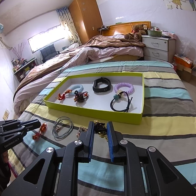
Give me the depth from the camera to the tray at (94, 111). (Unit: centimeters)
18.0 cm
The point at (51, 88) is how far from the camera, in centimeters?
38.4 cm
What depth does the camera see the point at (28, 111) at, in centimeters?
28.5 cm
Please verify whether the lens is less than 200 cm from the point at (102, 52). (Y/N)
Y
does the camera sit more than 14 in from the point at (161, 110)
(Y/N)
N
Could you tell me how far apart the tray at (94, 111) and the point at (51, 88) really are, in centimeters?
29.6 cm
